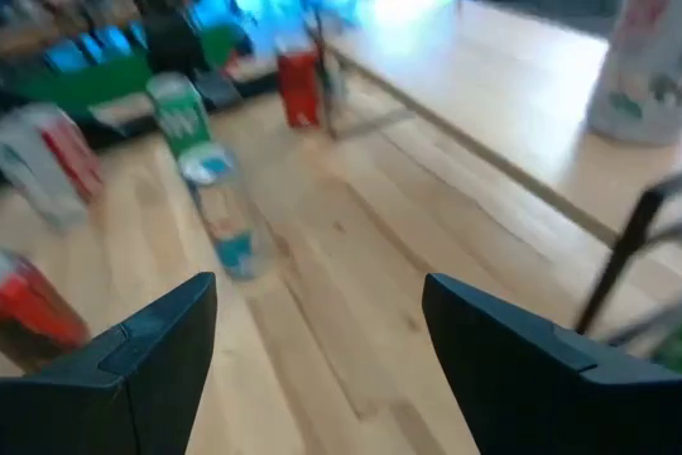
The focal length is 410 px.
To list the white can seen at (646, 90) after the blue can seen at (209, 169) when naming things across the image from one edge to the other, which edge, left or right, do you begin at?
Left
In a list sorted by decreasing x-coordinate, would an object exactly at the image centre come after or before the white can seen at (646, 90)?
After
